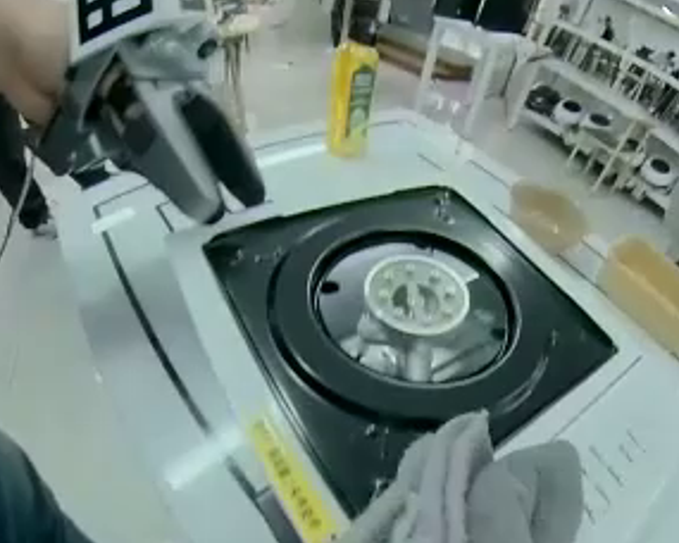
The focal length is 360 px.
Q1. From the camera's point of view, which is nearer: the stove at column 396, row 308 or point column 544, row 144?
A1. The stove at column 396, row 308, it seems.

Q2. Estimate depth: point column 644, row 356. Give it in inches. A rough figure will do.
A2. Approximately 8 inches.

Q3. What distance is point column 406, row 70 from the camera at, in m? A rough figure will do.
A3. Around 4.04 meters.

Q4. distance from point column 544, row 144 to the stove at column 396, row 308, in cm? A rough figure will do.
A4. Roughly 361 centimeters.

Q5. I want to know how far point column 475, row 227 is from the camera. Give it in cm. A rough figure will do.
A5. I'd say 30 centimeters.

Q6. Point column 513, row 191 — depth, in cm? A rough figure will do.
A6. 43 centimeters from the camera.

